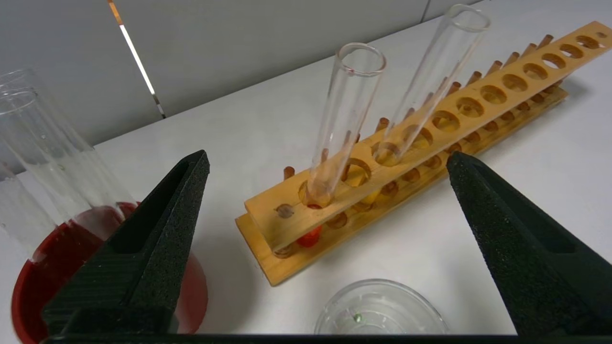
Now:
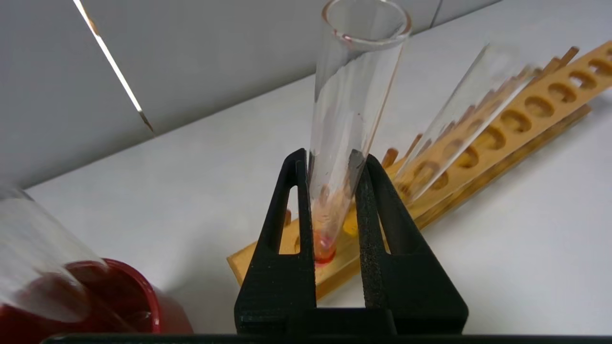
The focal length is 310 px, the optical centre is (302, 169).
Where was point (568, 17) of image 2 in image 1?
[550, 13]
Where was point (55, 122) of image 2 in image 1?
[78, 98]
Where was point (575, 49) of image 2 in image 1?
[550, 37]
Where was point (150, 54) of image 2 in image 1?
[165, 37]
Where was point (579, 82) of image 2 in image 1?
[552, 63]
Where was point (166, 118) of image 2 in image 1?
[176, 100]
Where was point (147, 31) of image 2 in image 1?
[164, 15]
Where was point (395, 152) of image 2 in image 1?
[386, 120]
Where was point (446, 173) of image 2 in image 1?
[430, 135]
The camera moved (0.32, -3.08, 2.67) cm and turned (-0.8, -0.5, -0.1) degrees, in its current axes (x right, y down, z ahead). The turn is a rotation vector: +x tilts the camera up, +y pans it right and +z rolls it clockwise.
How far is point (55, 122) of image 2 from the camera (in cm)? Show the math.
In image 1: (78, 98)
Lens distortion: small
Without the rotation = (78, 98) rotated by (0.8, 0.5, 0.1) degrees = (81, 94)
Parallax in y = 94 - 122 = -28 px
Pixels from centre = 94 - 169 = -75 px
Depth = (focal length * move down - pixels from centre * move ahead) / parallax = (310 * (-3.08) - (-75) * 2.67) / (-28) = (-954.8 - (-200.25)) / (-28) = -754.55 / (-28) = 26.9 cm
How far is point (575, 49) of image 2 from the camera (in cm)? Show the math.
In image 1: (550, 37)
Lens distortion: small
Without the rotation = (550, 37) rotated by (0.8, 0.5, 0.1) degrees = (556, 31)
Parallax in x = 556 - 575 = -19 px
Pixels from centre = 556 - 302 = 254 px
Depth = (focal length * move right - pixels from centre * move ahead) / parallax = (310 * 0.32 - 254 * 2.67) / (-19) = (99.2 - 678.18) / (-19) = -578.98 / (-19) = 30.5 cm
